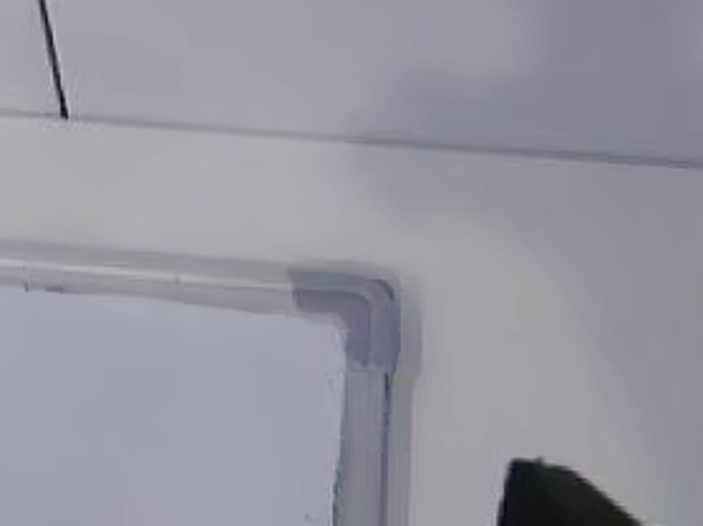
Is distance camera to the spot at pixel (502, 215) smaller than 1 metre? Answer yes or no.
Yes.

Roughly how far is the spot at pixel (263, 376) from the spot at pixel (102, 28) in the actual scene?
0.172 metres.

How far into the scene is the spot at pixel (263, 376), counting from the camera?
0.522 metres.

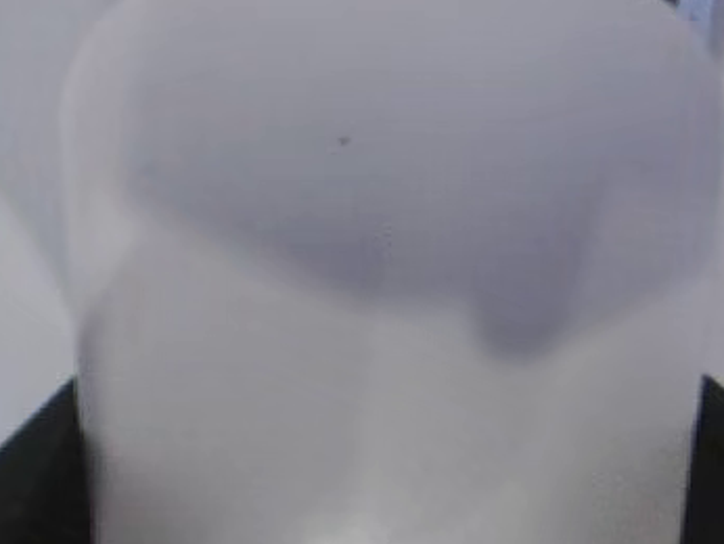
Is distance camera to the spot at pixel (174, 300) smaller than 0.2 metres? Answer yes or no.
Yes.

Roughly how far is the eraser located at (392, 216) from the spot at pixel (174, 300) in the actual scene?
0.023 metres.

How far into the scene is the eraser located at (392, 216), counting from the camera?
0.101 metres.

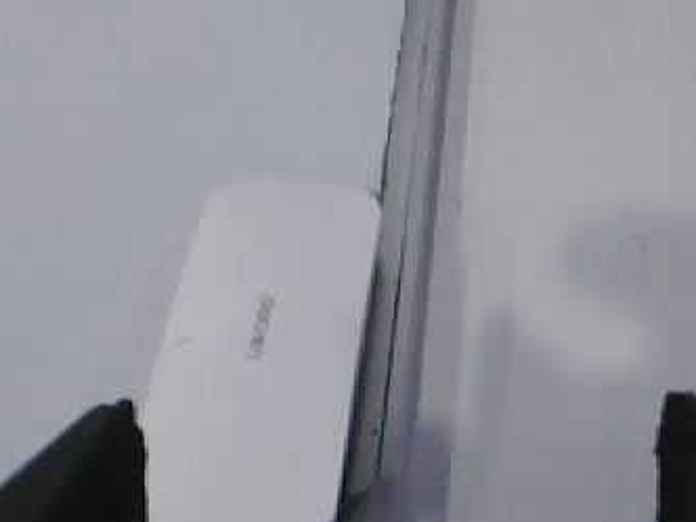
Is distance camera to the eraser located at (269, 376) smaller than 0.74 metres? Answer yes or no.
Yes.

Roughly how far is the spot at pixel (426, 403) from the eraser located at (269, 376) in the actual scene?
0.062 metres.

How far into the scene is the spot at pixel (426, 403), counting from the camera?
0.341 metres.

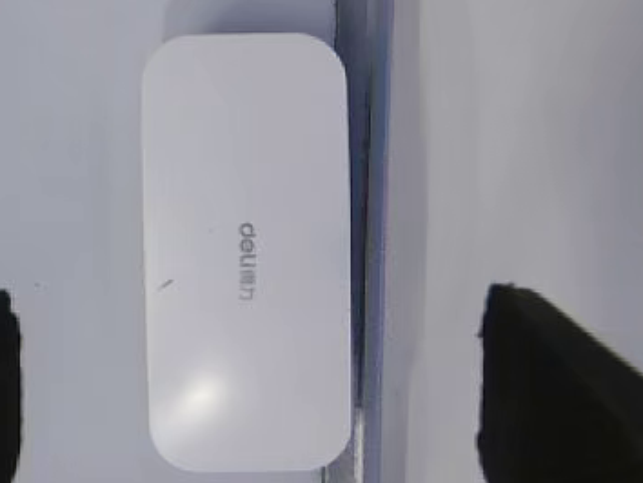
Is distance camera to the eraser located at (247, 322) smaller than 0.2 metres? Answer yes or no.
No.

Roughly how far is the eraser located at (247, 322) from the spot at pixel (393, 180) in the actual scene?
0.073 metres.

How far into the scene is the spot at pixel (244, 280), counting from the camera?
0.269 metres.

